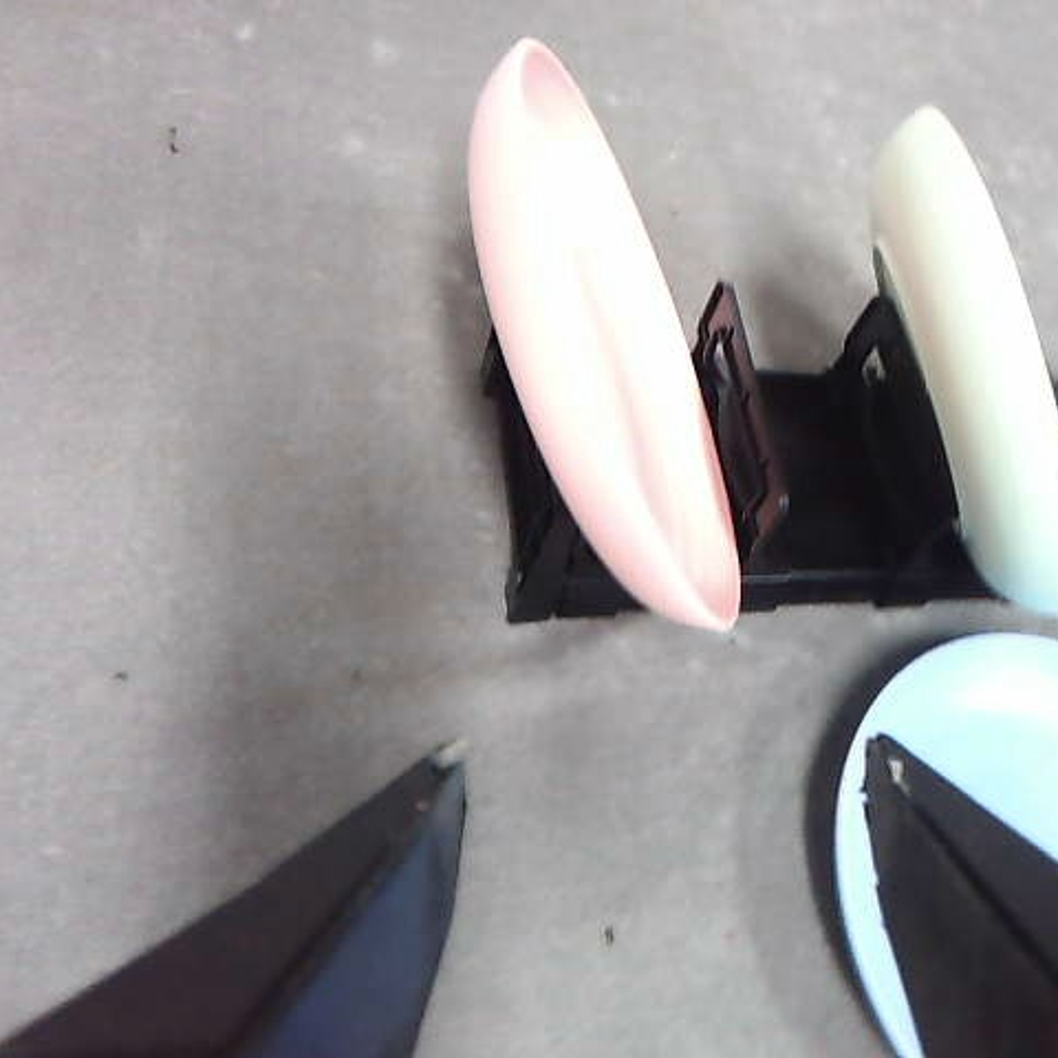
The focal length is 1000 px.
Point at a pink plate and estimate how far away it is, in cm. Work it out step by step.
Position in the image: (574, 285)
Edges: (500, 64), (686, 622)
Apparent size = sqrt((686 - 500)^2 + (622 - 64)^2) = 588 px
Actual size: about 17.1 cm
Distance = focal length * actual size / apparent size = 1000 * 17.1 / 588 = 29.1 cm
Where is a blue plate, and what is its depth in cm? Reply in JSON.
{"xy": [1050, 732], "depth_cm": 42.8}
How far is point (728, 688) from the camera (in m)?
0.393
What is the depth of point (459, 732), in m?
0.351
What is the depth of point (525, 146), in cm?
27.6
